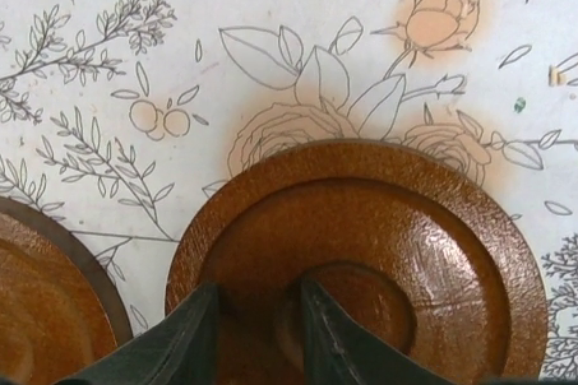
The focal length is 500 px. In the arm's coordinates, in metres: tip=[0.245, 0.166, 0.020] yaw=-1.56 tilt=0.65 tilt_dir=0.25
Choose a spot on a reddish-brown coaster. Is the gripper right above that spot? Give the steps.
Reddish-brown coaster: at (417, 253)
Going straight down, the gripper lands at: (260, 291)
Gap right in the image ≈ 0.045 m
Gap up in the image ≈ 0.015 m
Image right, in the arm's axes = (cos(yaw), sin(yaw)) = (cos(-1.56), sin(-1.56)) = (0.011, -1.000)
Image up, in the arm's axes = (-sin(yaw), cos(yaw)) = (1.000, 0.011)
Move = gap right × image right + gap up × image up = 0.045 × (0.011, -1.000) + 0.015 × (1.000, 0.011) = (0.015, -0.045) m
Target = tip + move = (0.245, 0.166) + (0.015, -0.045) = (0.260, 0.121) m
Length of the move = √(0.015² + (-0.045)²) = 0.047 m
Lined up (within 0.02 m)? 0.047 ≥ 0.02, so no
